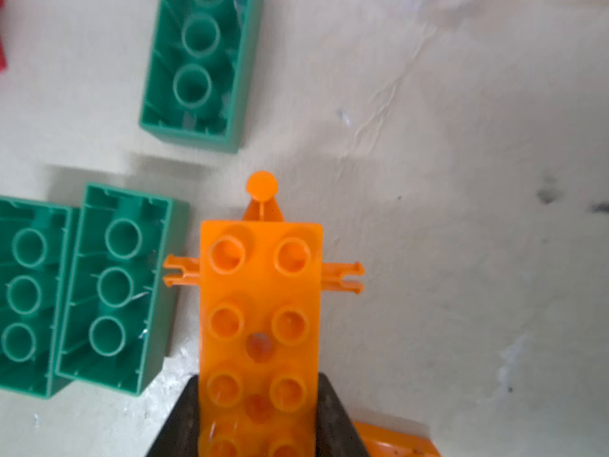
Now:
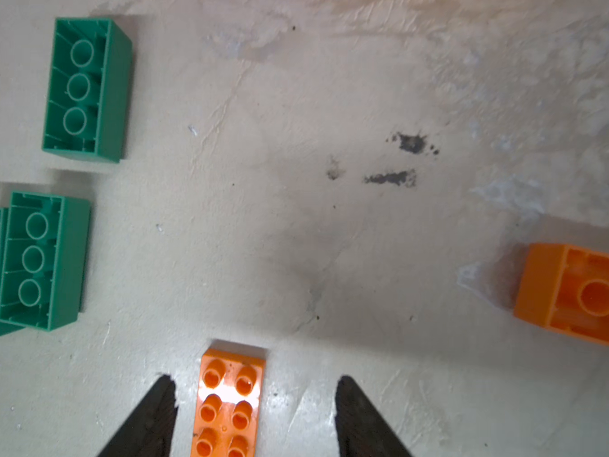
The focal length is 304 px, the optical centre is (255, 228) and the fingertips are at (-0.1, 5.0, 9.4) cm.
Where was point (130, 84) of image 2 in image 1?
[254, 43]
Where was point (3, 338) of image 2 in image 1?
[56, 395]
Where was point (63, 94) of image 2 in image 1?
[175, 44]
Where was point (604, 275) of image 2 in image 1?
out of view
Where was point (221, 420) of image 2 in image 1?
out of view
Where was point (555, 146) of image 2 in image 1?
out of view
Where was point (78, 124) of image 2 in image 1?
[198, 92]
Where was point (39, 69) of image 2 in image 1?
[118, 6]
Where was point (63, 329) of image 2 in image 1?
[147, 386]
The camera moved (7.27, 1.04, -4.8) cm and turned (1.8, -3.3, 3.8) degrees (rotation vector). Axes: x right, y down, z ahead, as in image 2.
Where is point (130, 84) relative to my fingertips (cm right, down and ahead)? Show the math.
Match in image 1: (254, 43)
Lens distortion: small
Without the rotation = (254, 43) rotated by (-1.8, 3.3, -3.8) degrees = (260, 56)
Disparity in x = 260 - 130 = 130 px
Pixels from centre = 260 - 255 = 5 px
Depth = (focal length * move right - pixels from centre * move ahead) / disparity = (304 * 7.27 - 5 * (-4.8)) / 130 = (2210.08 - (-24)) / 130 = 2234.08 / 130 = 17.2 cm
Right of the camera: about -7.1 cm
Down from the camera: about -7.6 cm
Offset = (right, down, depth) - fingertips = (-7.1, -7.6, 17.2) - (-0.1, 5.0, 9.4) = (-7.0, -12.6, 7.8) cm
Would the fingertips close on that exact spot? no
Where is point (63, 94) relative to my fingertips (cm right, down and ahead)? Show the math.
Match in image 1: (175, 44)
Lens distortion: small
Without the rotation = (175, 44) rotated by (-1.8, 3.3, -3.8) degrees = (183, 64)
Disparity in x = 183 - 63 = 120 px
Pixels from centre = 183 - 255 = -72 px
Depth = (focal length * move right - pixels from centre * move ahead) / disparity = (304 * 7.27 - (-72) * (-4.8)) / 120 = (2210.08 - 345.6) / 120 = 1864.48 / 120 = 15.5 cm
Right of the camera: about -9.8 cm
Down from the camera: about -6.4 cm
Offset = (right, down, depth) - fingertips = (-9.8, -6.4, 15.5) - (-0.1, 5.0, 9.4) = (-9.7, -11.4, 6.1) cm
Would the fingertips close on that exact spot? no
